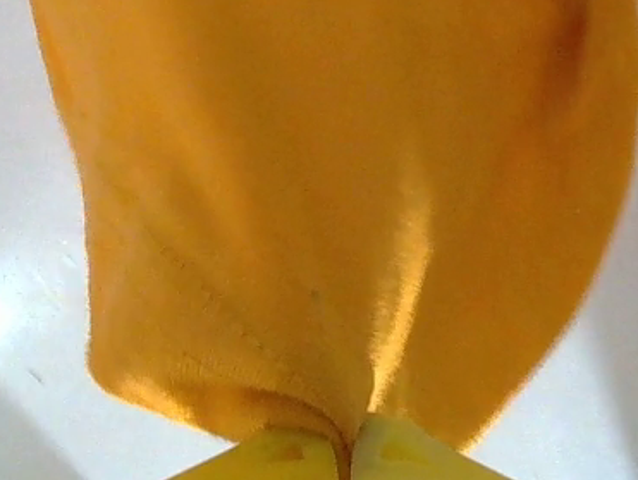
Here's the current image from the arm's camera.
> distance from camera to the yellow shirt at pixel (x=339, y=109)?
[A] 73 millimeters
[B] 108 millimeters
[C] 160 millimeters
[C] 160 millimeters
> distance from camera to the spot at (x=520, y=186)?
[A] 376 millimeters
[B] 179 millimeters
[B] 179 millimeters
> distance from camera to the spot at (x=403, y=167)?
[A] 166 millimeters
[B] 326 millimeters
[A] 166 millimeters
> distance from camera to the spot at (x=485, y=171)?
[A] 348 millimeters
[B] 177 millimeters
[B] 177 millimeters
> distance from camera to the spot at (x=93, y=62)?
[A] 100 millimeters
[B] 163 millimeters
[B] 163 millimeters
